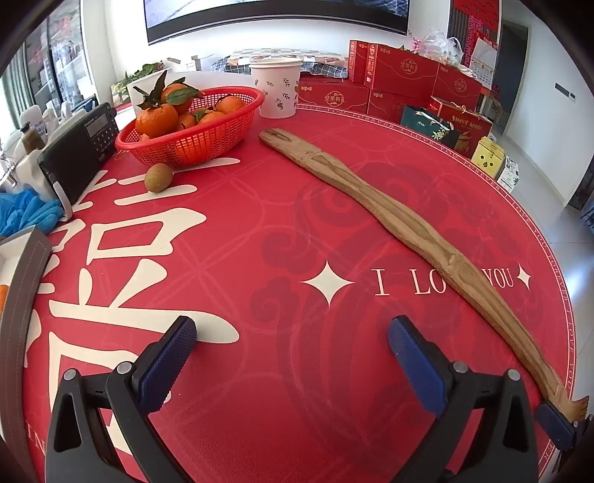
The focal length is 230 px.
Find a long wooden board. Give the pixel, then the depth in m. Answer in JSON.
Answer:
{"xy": [389, 219], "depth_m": 0.148}

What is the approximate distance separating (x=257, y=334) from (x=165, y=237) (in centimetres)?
10.0

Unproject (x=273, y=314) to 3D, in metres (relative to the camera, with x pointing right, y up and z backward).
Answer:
(-0.010, -0.032, -0.118)

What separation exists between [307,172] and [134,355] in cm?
19.2

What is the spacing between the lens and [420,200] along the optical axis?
17.5cm

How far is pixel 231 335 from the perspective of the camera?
0.364 feet

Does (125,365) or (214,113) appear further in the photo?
(214,113)

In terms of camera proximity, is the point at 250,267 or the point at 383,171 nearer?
the point at 250,267

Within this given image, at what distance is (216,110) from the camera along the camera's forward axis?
0.21 m

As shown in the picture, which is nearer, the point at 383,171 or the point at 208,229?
the point at 208,229

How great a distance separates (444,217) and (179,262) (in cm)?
21.1

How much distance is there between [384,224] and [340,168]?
0.07 meters

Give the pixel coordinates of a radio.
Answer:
[80,148]

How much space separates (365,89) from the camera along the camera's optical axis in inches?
38.06

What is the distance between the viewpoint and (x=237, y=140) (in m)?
0.21

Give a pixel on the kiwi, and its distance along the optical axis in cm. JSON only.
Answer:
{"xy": [158, 177], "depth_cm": 16.8}

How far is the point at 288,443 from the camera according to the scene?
7.9 cm

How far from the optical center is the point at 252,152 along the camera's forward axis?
0.22 meters

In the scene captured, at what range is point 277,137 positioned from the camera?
217 mm

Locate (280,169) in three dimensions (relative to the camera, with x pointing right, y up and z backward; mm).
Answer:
(-10, 75, -195)
